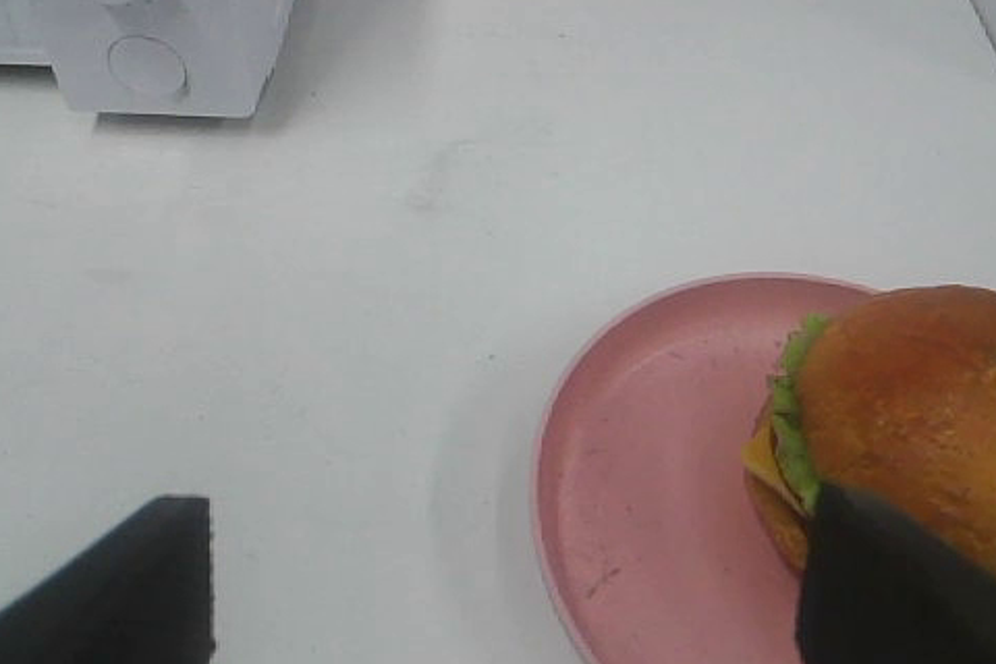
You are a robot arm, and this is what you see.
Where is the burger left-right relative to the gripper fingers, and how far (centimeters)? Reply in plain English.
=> I'd say 13.8 centimeters to the right.
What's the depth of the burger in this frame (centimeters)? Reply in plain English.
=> About 30.8 centimeters.
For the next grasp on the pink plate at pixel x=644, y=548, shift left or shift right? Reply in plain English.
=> Easy: right.
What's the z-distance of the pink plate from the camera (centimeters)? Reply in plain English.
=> Estimated at 38.4 centimeters.
